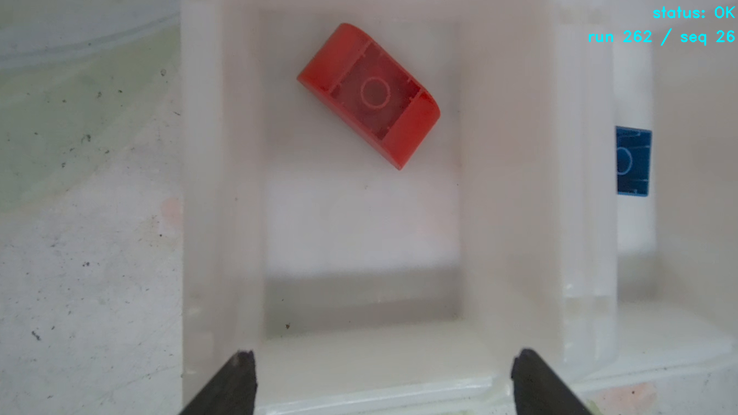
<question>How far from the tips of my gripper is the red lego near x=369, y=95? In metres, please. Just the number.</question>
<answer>0.104</answer>
